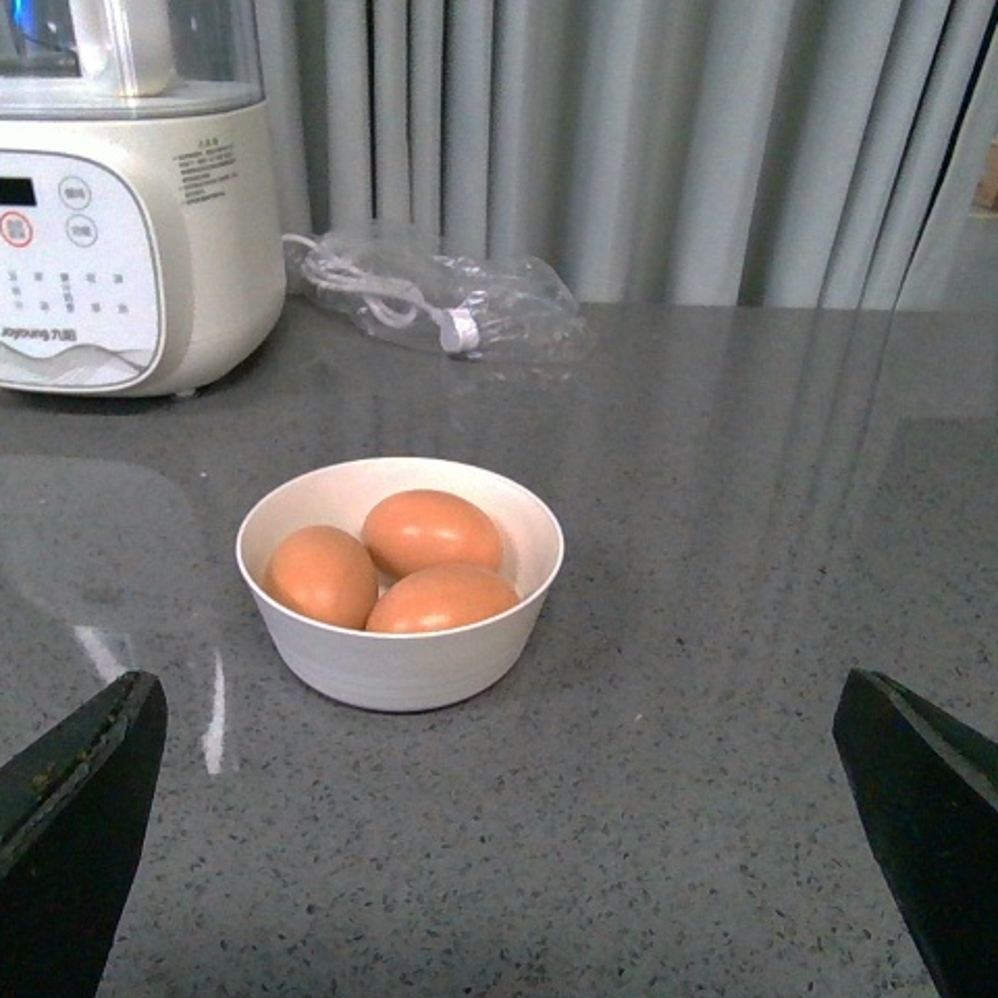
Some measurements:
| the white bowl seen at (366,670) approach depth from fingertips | 128 mm |
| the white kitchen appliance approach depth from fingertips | 368 mm |
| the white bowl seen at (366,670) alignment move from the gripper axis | 25 mm to the left; 107 mm down |
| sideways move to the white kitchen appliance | 179 mm to the left |
